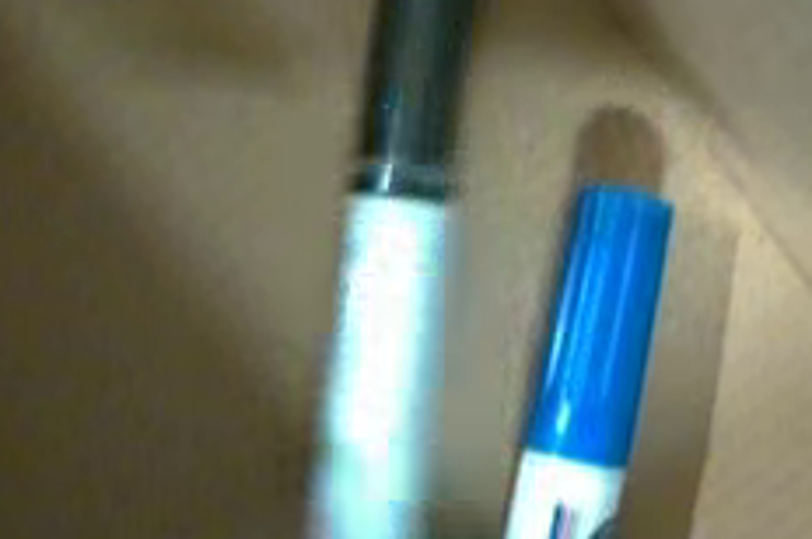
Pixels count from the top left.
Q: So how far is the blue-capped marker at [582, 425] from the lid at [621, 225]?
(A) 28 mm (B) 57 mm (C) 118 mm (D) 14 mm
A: (A)
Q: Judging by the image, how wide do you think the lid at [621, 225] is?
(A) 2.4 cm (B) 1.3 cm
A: (B)
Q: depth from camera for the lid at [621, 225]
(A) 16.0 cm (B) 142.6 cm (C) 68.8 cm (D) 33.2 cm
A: (A)
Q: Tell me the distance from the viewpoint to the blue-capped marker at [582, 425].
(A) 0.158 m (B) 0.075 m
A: (A)
